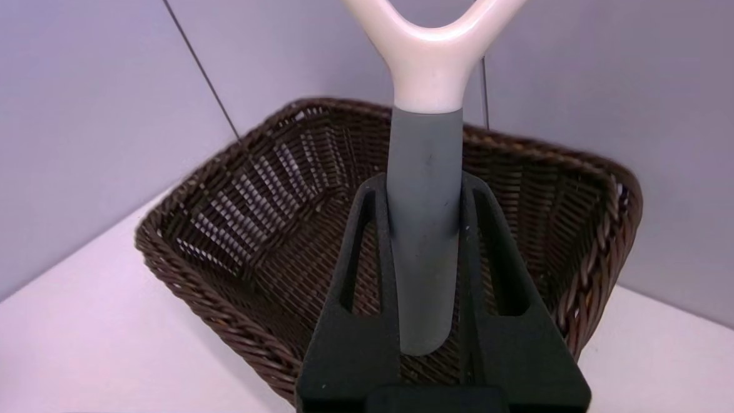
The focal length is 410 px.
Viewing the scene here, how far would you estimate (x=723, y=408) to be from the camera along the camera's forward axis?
21.7cm

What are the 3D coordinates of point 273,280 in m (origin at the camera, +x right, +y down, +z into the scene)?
(-0.079, 0.063, 0.349)

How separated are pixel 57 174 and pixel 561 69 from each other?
1.636 ft

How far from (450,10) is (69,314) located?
17.18 inches

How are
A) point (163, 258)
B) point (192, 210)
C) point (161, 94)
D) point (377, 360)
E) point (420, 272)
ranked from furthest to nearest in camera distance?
point (161, 94) → point (192, 210) → point (163, 258) → point (420, 272) → point (377, 360)

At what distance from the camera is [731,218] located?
20.3cm

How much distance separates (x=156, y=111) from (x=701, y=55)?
52.2 cm

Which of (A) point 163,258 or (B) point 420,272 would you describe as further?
(A) point 163,258

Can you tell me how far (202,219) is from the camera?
1.100 ft

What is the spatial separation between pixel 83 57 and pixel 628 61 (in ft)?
1.616

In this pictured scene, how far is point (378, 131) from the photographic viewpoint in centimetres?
32.8

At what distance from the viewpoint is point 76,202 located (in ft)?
1.546

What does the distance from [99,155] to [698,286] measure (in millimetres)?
569

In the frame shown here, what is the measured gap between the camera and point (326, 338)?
72 mm

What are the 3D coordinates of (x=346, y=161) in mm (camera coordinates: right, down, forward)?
(-19, -42, 385)

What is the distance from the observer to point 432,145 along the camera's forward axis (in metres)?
0.096

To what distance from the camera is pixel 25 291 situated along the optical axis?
446mm

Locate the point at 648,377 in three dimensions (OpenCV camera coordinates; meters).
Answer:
(0.170, 0.104, 0.237)

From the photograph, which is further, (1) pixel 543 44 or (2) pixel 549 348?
(1) pixel 543 44

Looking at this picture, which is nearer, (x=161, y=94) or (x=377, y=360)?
(x=377, y=360)

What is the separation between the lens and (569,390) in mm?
62

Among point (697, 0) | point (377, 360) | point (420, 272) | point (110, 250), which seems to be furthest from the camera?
point (110, 250)

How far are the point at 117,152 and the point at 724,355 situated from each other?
1.926ft
